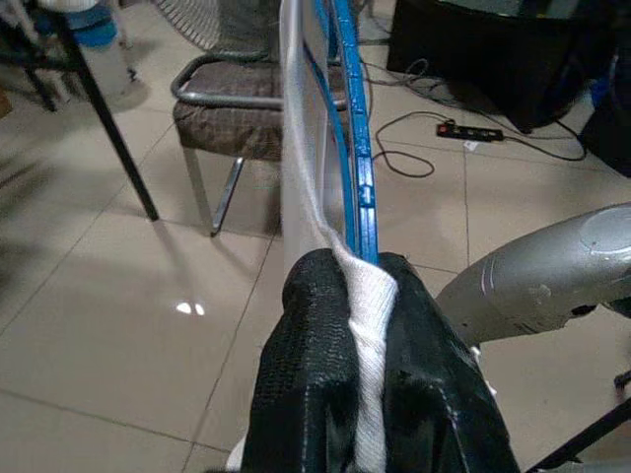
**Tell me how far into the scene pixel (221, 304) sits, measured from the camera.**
roughly 945 millimeters

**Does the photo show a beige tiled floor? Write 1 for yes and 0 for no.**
1

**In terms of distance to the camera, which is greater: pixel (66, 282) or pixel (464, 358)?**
pixel (66, 282)

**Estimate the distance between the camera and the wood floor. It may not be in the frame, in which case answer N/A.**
N/A

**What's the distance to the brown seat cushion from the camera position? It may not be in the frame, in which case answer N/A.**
roughly 821 millimeters

